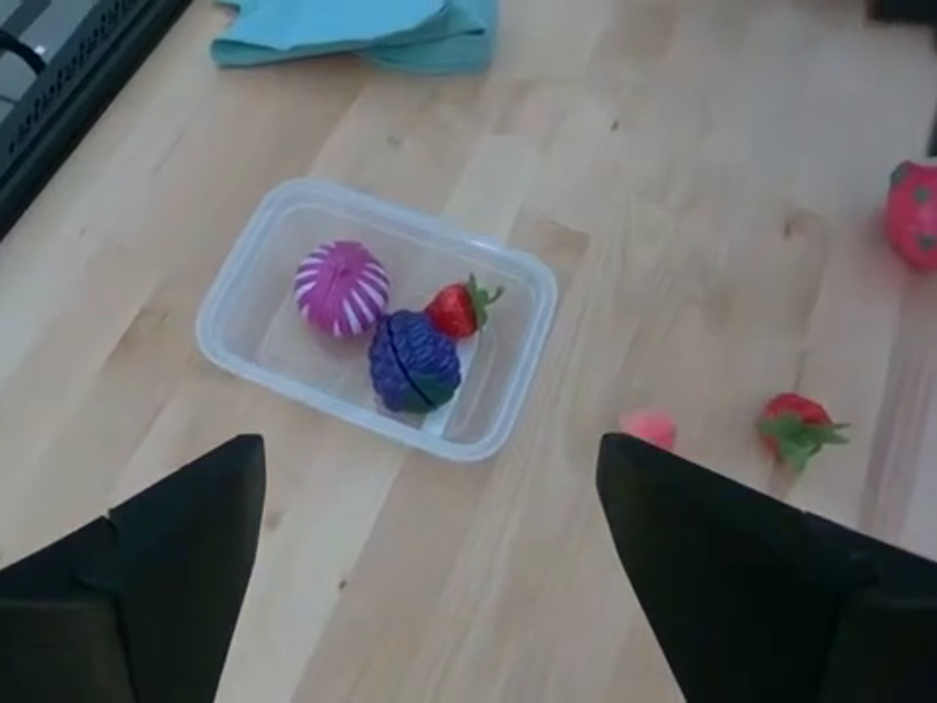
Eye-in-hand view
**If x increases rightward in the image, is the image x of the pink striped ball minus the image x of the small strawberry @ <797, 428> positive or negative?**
Negative

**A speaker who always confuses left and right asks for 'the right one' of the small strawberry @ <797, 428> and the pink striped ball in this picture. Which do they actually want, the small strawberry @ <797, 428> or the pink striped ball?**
The pink striped ball

